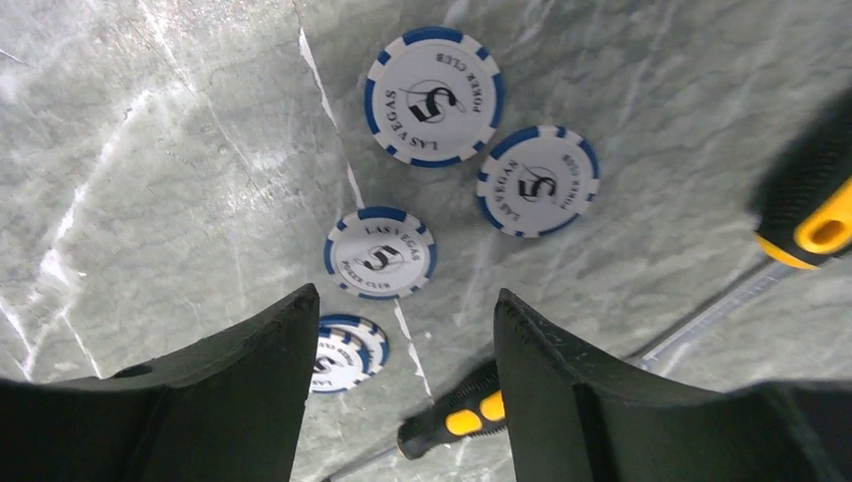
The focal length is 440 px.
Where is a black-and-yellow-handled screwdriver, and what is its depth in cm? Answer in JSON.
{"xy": [465, 414], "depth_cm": 18.5}
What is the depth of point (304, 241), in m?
0.152
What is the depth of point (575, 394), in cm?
6.8
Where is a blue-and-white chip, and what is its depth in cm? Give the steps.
Pixel: (433, 92)
Endpoints: (434, 26), (434, 167)
Span in pixels = 167 - 26 = 141 px
True span ≈ 4.0 cm
Depth = focal length · true span / span in pixels = 440 · 4.0 / 141 = 12.5 cm
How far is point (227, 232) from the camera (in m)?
0.148
